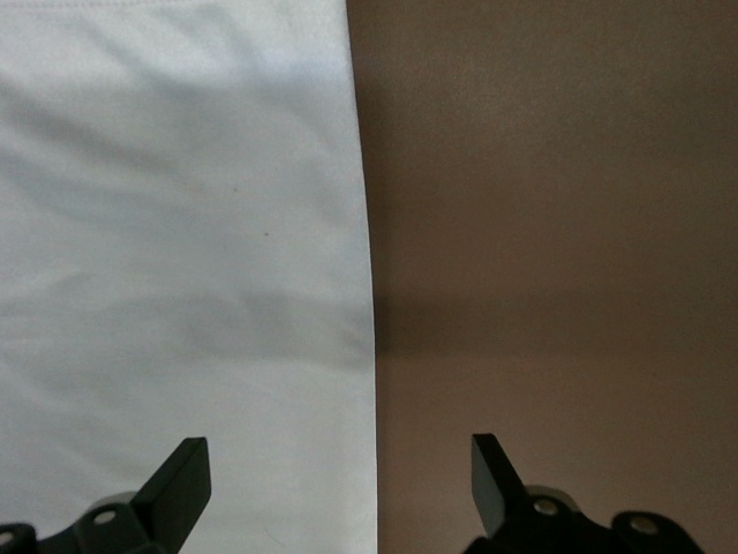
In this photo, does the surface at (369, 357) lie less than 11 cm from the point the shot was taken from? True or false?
False
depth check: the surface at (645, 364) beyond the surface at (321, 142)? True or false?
True
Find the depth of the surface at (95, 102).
About 19.2 cm
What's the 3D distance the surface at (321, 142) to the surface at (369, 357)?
About 11.1 cm
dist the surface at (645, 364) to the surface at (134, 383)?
About 27.9 cm
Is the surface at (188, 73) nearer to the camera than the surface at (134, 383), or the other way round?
The surface at (188, 73)
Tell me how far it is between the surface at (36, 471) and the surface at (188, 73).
About 25.1 cm
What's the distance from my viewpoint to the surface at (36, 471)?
About 26.7 cm
